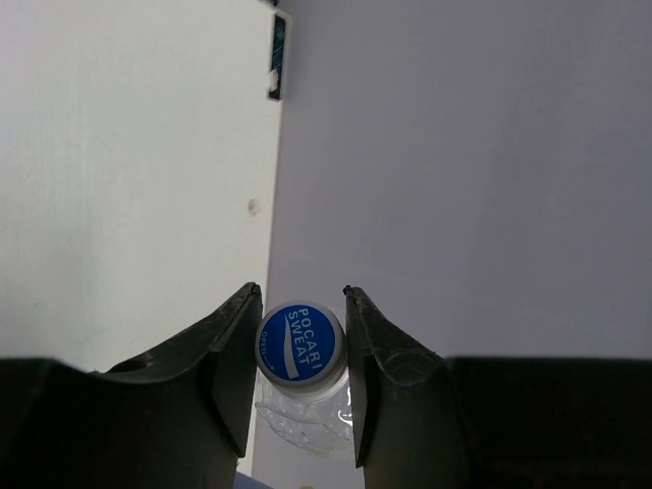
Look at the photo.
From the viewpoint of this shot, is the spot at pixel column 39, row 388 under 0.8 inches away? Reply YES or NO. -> NO
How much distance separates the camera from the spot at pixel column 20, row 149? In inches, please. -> 11.8 inches
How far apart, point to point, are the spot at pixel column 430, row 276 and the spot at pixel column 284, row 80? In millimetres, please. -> 346 millimetres
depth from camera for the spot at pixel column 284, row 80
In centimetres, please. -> 57.7 centimetres
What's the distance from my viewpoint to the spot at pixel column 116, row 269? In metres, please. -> 0.397 metres
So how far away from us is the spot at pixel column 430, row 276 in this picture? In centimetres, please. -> 54.0 centimetres
